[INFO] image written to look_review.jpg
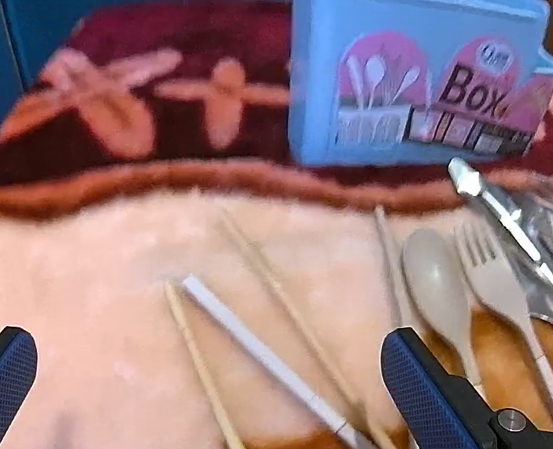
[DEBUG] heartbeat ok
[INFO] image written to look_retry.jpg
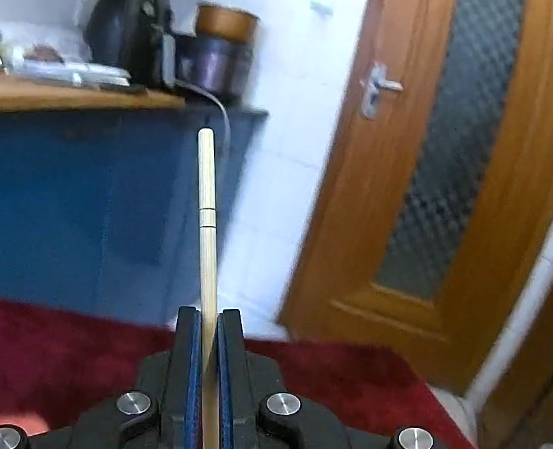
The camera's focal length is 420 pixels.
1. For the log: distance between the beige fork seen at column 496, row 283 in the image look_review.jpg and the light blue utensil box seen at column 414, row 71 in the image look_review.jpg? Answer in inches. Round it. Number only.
5
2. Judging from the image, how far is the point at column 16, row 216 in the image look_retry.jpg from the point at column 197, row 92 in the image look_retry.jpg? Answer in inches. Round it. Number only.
29
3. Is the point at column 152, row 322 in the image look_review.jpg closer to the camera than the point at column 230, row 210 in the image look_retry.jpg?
Yes.
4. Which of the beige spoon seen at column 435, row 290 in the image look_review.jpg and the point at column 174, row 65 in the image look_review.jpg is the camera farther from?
point at column 174, row 65 in the image look_review.jpg
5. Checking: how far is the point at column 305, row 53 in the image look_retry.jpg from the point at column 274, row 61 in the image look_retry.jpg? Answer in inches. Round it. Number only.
5
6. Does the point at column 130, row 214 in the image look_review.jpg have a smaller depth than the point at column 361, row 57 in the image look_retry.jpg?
Yes.
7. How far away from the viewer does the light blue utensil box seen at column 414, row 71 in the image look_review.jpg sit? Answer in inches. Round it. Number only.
8
